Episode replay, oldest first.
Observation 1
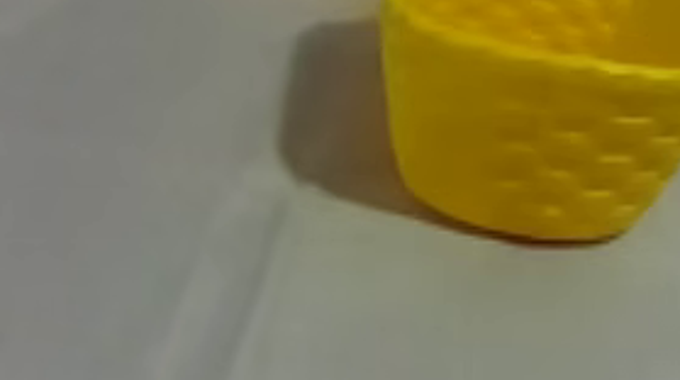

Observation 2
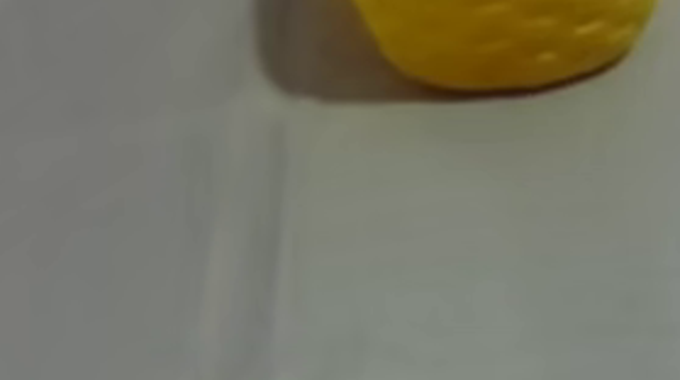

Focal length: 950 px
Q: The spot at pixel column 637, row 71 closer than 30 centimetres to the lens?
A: no
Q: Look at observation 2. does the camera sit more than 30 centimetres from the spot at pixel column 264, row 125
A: yes
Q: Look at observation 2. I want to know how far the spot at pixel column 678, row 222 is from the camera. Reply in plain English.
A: From the lens, the spot at pixel column 678, row 222 is about 40.1 centimetres away.
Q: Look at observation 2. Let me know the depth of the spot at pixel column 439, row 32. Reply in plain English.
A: The distance between the lens and the spot at pixel column 439, row 32 is 44.7 centimetres.
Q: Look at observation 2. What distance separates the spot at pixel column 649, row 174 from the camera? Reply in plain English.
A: The estimated depth of the spot at pixel column 649, row 174 from the camera is 42.5 centimetres.
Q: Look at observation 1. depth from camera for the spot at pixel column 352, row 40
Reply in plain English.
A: Relative to the camera, the spot at pixel column 352, row 40 sits at a depth of 67.7 centimetres.
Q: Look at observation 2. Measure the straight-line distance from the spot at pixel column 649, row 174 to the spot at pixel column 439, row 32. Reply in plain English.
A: The 3D distance between the spot at pixel column 649, row 174 and the spot at pixel column 439, row 32 comes to 12.0 centimetres.
